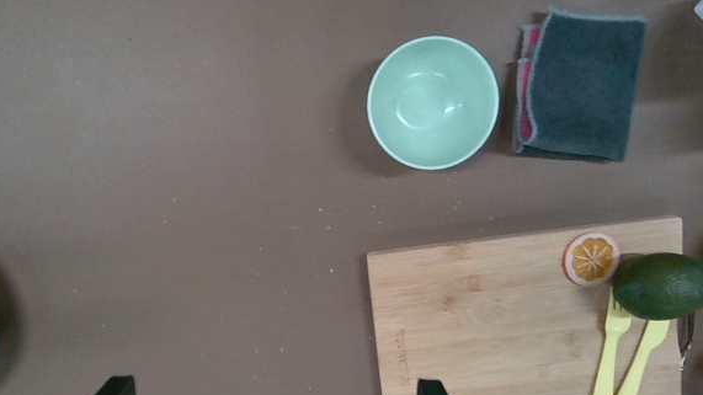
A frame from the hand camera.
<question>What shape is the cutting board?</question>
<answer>The cutting board is rectangular.</answer>
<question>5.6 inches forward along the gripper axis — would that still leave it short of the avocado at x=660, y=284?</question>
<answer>yes</answer>
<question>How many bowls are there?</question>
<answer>There is one bowl.</answer>
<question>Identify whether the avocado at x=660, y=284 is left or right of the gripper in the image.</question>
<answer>right</answer>
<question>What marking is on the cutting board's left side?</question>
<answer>There is a small vertical line of writing on it.</answer>
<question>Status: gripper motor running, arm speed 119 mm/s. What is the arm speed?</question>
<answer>The arm speed is 119 mm/s.</answer>
